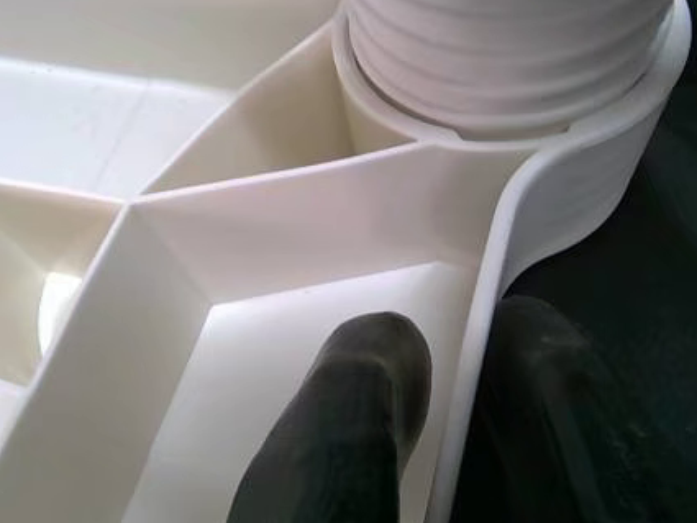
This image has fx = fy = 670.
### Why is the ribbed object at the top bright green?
It isn't green; it's whitish

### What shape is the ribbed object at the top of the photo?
It is round, like a cylinder, with ridges running around it.

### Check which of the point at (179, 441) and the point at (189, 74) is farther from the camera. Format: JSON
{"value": "point at (189, 74)"}

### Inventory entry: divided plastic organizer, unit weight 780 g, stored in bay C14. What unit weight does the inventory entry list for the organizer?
780 g

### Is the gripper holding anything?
Nothing clearly; its fingers straddle a white wall

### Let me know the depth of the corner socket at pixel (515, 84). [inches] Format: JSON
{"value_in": 3.6}

